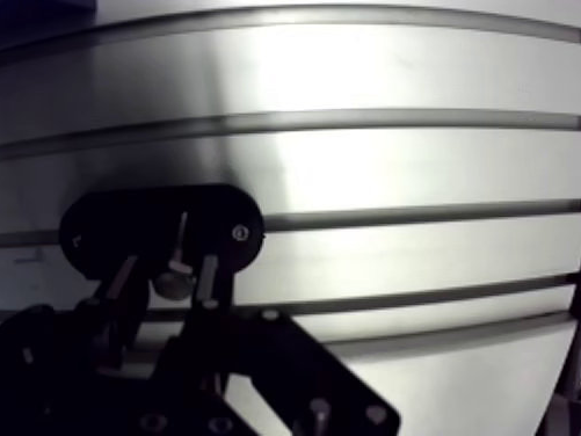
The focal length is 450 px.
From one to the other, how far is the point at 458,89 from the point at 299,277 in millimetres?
126

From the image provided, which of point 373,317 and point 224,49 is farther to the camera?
point 373,317

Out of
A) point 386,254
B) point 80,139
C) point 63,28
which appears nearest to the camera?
point 63,28

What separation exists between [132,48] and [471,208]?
0.625ft

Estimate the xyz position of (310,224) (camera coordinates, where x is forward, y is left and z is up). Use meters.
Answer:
(0.225, -0.010, -0.003)

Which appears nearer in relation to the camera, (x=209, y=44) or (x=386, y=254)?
(x=209, y=44)

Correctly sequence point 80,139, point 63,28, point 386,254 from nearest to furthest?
point 63,28
point 80,139
point 386,254

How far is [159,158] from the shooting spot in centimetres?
20.4

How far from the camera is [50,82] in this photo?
0.609 feet

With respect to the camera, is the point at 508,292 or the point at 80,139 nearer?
the point at 80,139

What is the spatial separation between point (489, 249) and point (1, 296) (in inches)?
11.28

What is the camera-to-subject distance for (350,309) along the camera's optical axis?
24.4 centimetres

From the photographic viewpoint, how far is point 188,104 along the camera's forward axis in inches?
7.71

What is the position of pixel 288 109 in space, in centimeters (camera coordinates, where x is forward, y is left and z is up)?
(20.0, 0.1, 5.0)

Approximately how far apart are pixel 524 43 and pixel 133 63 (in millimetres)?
195

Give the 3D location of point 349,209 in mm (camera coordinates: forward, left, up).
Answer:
(219, -29, 4)

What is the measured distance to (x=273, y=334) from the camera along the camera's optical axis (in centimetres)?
12.1

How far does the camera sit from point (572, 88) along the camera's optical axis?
0.670 feet

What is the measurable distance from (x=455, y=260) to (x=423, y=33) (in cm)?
12.1

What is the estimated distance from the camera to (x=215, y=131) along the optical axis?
0.21 metres

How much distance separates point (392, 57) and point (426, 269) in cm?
11.3

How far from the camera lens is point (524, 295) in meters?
0.25

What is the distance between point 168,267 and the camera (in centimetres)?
16.7
